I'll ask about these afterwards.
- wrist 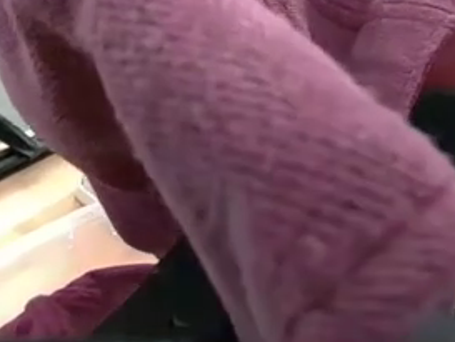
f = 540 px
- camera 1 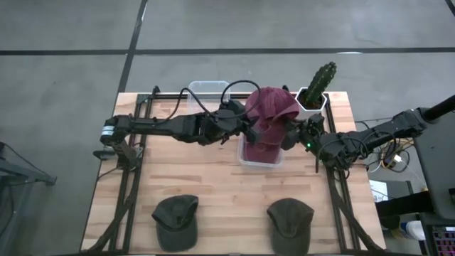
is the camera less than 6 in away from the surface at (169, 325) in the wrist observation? Yes.
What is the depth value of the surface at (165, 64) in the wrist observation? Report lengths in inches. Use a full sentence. The surface at (165, 64) in the wrist observation has a depth from the camera of 2.8 in.
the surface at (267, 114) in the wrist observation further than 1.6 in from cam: Yes.
